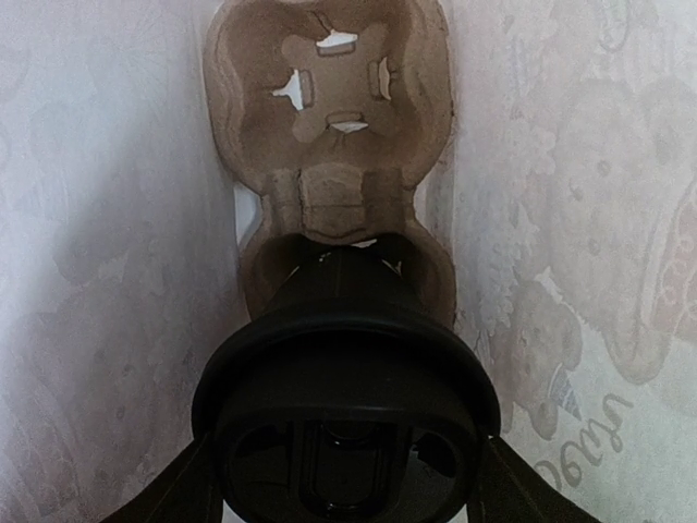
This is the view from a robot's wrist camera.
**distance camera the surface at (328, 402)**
Around 6.7 cm.

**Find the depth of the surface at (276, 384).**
Roughly 7.5 cm.

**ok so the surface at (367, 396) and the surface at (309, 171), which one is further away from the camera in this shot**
The farther one is the surface at (309, 171).

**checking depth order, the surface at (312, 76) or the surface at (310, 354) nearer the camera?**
The surface at (310, 354) sits closer.

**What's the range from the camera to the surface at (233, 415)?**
It's roughly 7.2 cm from the lens.

